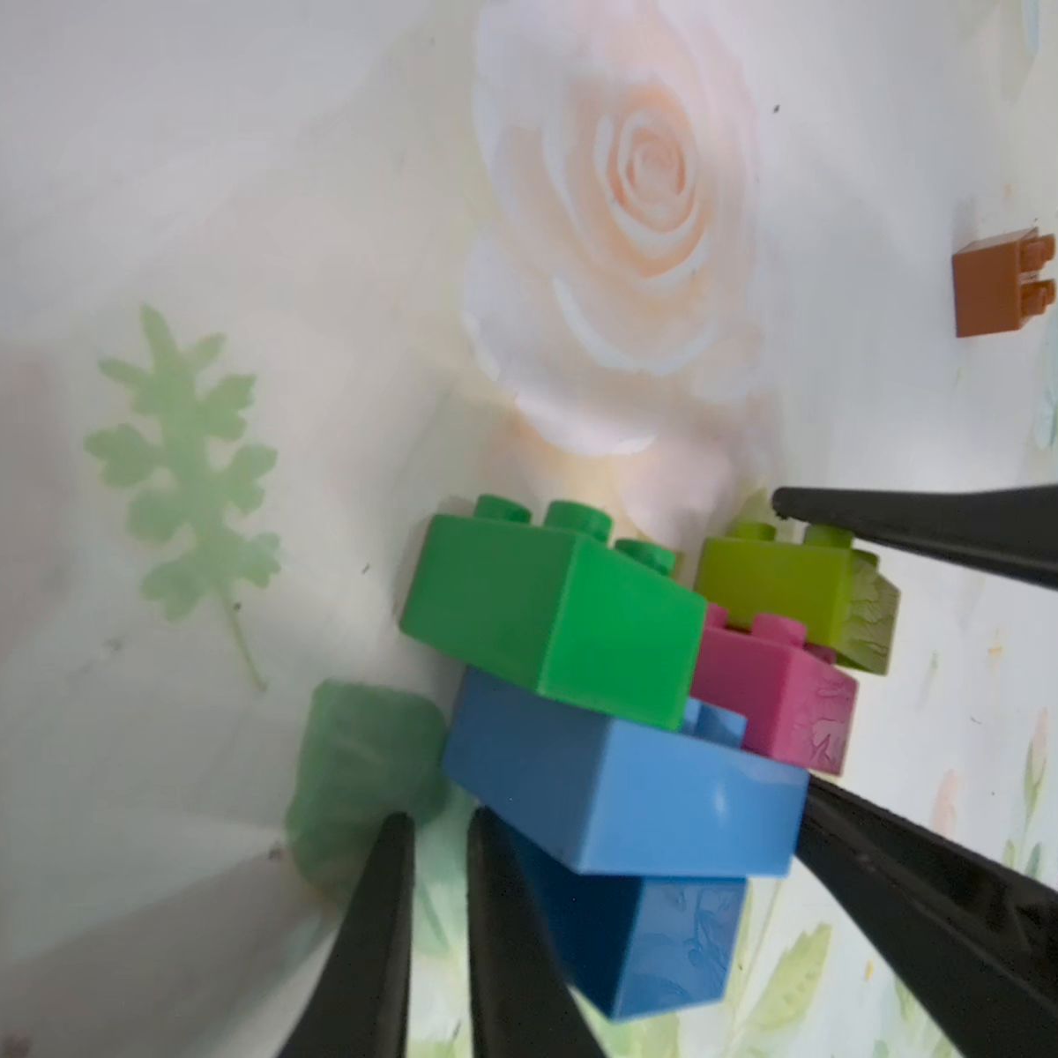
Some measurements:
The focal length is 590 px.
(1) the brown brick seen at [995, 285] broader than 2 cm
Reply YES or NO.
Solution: YES
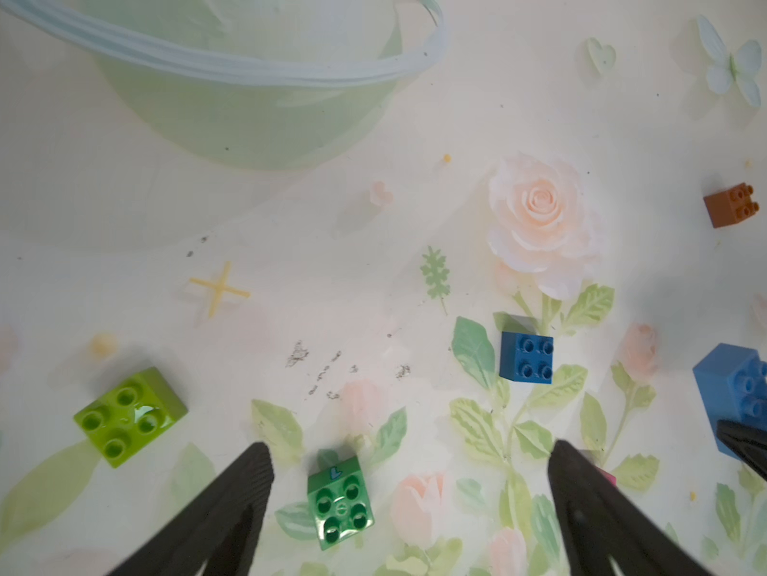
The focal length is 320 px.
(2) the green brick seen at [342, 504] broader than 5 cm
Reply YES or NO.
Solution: NO
